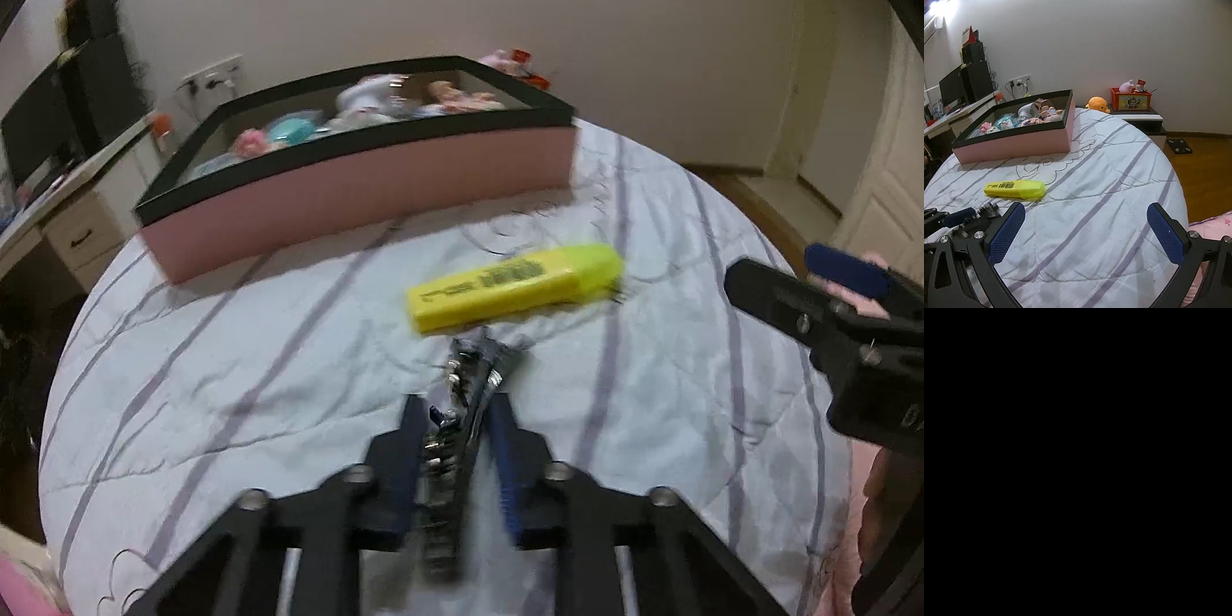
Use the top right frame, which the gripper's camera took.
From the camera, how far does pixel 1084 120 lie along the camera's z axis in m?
0.334

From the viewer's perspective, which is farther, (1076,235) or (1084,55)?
(1084,55)

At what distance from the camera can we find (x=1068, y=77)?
1199mm

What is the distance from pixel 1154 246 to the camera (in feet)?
0.343

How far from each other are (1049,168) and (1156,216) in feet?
0.548

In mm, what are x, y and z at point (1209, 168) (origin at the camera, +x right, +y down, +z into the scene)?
(1307, 119, 1007)

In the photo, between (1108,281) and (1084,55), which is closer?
(1108,281)

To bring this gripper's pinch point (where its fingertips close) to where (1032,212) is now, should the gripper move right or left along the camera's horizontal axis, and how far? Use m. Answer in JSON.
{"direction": "left", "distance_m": 0.063}

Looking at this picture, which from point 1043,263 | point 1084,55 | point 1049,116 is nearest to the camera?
point 1043,263

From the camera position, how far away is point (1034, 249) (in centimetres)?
12.1

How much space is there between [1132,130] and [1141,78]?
119.7 cm

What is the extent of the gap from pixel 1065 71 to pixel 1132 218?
4.333ft

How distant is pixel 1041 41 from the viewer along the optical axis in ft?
3.218

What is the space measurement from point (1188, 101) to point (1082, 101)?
117.8cm

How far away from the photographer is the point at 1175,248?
5.7 centimetres

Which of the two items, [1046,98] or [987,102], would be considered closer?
[1046,98]

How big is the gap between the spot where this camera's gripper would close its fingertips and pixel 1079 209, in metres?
0.035

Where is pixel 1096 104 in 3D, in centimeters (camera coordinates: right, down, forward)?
(13.2, -37.4, 105.8)

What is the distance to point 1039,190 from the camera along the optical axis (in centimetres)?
17.5

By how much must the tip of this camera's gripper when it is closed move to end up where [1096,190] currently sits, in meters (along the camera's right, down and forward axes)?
(0.015, 0.001, 0.047)

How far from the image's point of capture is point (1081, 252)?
114 millimetres

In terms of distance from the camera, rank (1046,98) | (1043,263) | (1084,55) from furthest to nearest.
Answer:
(1084,55), (1046,98), (1043,263)

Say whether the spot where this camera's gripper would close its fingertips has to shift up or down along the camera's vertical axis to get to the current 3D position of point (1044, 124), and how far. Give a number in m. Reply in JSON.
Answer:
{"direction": "up", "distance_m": 0.090}

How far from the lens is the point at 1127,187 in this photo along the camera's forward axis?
0.558 feet

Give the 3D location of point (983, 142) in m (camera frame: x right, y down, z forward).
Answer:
(-0.180, -0.024, 0.238)

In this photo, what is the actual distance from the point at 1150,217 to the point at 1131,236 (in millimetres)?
38

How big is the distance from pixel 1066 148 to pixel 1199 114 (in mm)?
1860
